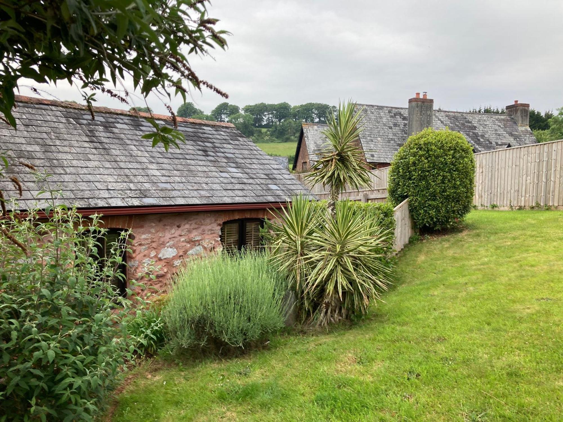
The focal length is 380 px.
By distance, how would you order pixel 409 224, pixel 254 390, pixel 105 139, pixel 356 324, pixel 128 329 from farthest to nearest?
pixel 409 224, pixel 105 139, pixel 356 324, pixel 128 329, pixel 254 390

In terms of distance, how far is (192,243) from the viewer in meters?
8.55

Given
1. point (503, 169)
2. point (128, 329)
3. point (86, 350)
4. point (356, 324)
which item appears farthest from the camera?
point (503, 169)

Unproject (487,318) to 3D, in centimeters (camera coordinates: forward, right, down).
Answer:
(602, 323, 168)

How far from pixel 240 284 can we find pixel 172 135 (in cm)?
422

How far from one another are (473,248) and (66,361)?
366 inches

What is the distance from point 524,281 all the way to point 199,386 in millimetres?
6137

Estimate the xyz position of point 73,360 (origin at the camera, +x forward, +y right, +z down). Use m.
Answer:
(3.48, -1.88, 1.35)

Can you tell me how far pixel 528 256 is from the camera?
335 inches

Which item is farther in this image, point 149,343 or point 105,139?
point 105,139

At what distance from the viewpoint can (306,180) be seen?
31.1 feet

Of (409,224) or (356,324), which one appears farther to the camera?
(409,224)

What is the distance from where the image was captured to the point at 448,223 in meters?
11.3

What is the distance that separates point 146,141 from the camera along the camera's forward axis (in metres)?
9.70

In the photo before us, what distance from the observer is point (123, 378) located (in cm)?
480

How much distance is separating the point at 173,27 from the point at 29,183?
6.03 metres

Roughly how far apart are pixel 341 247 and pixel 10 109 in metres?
5.28

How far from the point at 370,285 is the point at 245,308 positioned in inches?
85.3

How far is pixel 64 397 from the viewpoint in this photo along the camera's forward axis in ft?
11.1

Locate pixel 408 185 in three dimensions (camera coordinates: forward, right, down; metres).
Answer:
(11.55, 3.80, -0.77)

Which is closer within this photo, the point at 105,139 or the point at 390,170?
the point at 105,139

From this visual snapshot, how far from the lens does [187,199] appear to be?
8.18m

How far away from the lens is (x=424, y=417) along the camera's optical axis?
3814 mm
